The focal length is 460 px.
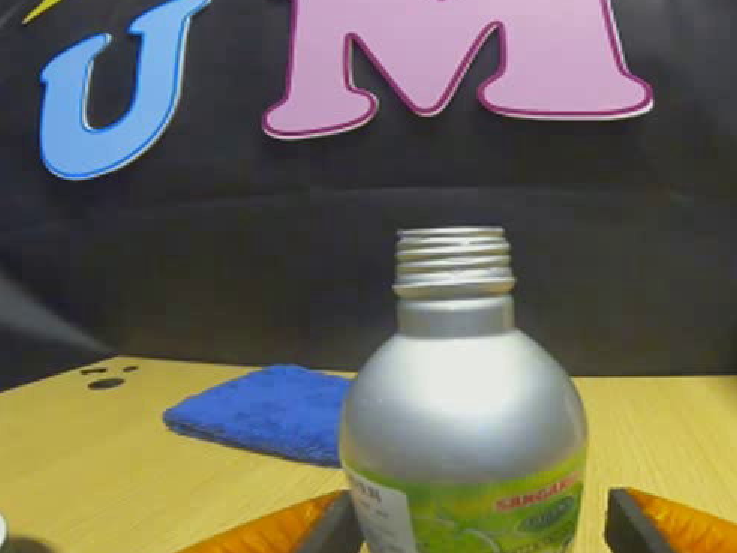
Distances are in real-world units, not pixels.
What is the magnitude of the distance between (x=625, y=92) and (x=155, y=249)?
53.7cm

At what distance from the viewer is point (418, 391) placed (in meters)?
0.098

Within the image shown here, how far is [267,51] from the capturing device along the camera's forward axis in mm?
397

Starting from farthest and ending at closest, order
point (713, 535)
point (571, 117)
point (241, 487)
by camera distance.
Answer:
1. point (571, 117)
2. point (241, 487)
3. point (713, 535)

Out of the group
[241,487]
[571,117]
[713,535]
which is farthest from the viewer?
[571,117]

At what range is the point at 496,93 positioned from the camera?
0.355 metres

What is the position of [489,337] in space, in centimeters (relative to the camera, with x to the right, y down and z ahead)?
(2.8, 1.6, 10.3)

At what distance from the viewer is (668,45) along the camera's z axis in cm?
28.7

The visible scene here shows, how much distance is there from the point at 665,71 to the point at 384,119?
0.261m

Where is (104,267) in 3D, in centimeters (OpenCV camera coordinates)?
(-39.0, -3.7, 55.9)

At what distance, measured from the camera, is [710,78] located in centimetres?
28.3

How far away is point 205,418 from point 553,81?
16.75 inches

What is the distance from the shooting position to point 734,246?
12.75 inches

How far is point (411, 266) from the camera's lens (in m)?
0.107

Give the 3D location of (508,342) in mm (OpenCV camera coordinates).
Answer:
(33, 18, 105)

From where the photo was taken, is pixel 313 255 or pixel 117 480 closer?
pixel 117 480

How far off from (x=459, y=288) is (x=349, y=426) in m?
0.047

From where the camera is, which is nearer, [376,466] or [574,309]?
[376,466]

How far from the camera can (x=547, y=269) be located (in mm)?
393

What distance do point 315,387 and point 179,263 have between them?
0.258 m

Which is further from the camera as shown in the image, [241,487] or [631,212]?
[631,212]

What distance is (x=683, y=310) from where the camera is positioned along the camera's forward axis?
0.361 m

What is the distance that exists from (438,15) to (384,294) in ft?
1.040
